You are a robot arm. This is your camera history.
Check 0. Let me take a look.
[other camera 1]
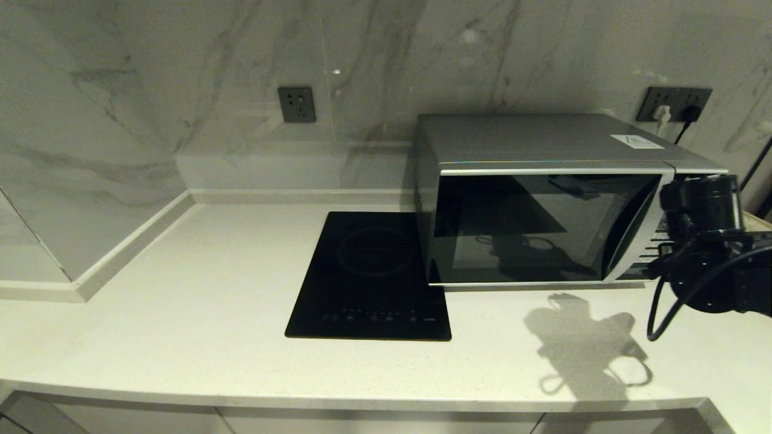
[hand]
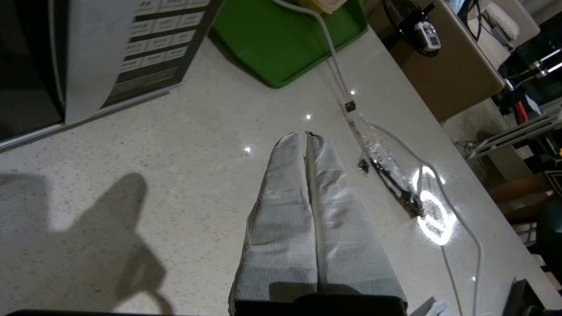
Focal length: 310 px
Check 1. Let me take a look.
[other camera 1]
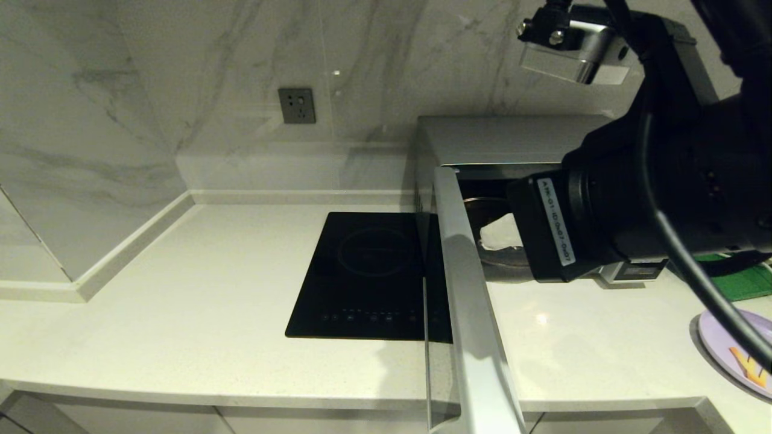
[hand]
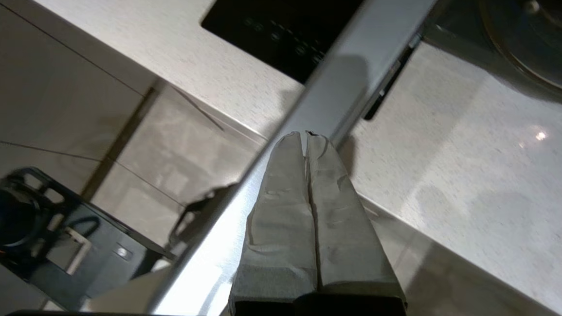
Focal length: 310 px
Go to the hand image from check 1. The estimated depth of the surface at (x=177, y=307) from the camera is 6 inches.
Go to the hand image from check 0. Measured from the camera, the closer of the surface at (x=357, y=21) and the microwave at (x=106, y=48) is the microwave at (x=106, y=48).
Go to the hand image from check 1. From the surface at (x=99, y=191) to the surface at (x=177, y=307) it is 55 inches.
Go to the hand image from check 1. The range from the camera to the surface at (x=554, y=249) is 16 inches.
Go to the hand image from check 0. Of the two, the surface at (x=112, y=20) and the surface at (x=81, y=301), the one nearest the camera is the surface at (x=112, y=20).
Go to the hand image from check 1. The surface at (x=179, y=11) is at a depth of 19 inches.
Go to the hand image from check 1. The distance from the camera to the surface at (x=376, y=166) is 17 inches.
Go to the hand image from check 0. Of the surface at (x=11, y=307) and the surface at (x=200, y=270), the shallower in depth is the surface at (x=11, y=307).
